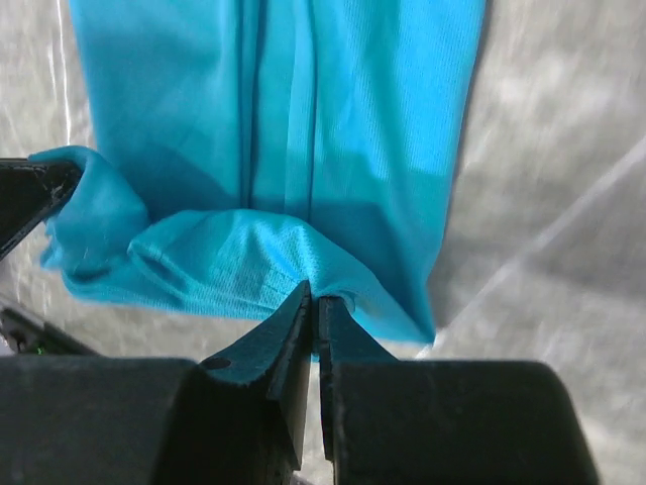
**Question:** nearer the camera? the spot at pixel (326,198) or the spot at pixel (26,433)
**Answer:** Between the spot at pixel (326,198) and the spot at pixel (26,433), the one closer to the camera is the spot at pixel (26,433).

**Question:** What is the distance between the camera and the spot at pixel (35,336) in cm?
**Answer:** The spot at pixel (35,336) appears at a camera distance of 45 cm.

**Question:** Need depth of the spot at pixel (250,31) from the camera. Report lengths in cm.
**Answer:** Looking through the camera, the spot at pixel (250,31) is about 17 cm away.

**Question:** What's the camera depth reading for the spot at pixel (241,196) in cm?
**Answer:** Seen from the camera, the spot at pixel (241,196) lies at a depth of 20 cm.

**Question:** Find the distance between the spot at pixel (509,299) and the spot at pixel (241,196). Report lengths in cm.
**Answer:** In the real scene, the spot at pixel (509,299) and the spot at pixel (241,196) are separated by 14 cm, point to point.

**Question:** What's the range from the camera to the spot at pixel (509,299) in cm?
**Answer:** The spot at pixel (509,299) lies at roughly 18 cm from the camera.

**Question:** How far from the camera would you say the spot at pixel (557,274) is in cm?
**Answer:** Along the camera's viewing axis, the spot at pixel (557,274) is 16 cm out.

